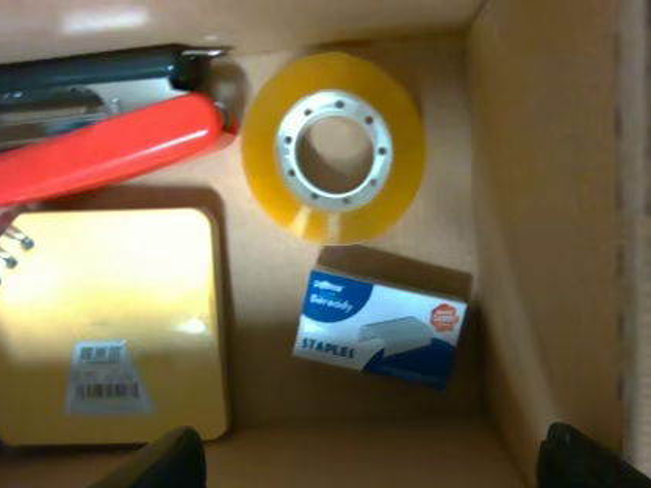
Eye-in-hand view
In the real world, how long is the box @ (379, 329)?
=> 5.2 centimeters
